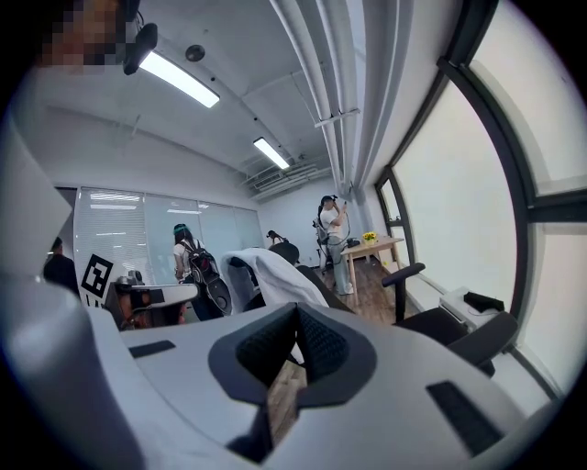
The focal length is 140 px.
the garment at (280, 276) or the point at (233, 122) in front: the garment at (280, 276)
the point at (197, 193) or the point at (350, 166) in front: the point at (350, 166)
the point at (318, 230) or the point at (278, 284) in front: the point at (278, 284)
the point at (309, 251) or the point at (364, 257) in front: the point at (364, 257)
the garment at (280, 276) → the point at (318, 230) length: 6 ft
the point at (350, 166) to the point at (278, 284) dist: 8 ft
